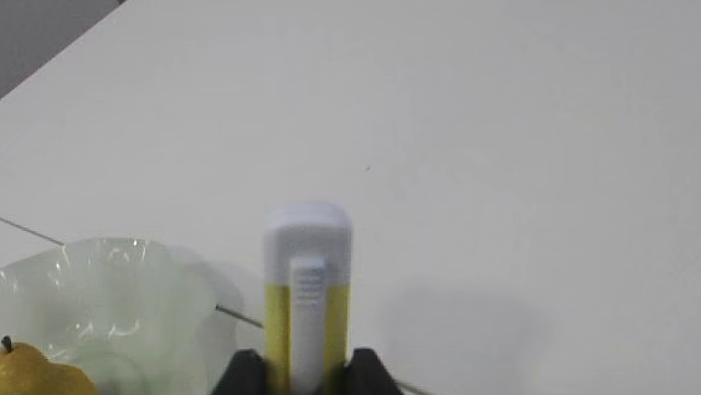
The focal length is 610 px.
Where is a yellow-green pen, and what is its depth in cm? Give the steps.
Location: (308, 235)
Edges: (269, 382), (338, 382)
Apparent span = 338 - 269 = 69 px
True span ≈ 1.2 cm
Distance from the camera = focal length × true span / apparent span = 610 × 1.2 / 69 = 10.6 cm
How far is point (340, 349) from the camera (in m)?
0.108
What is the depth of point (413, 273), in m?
0.424
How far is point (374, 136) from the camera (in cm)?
54.0
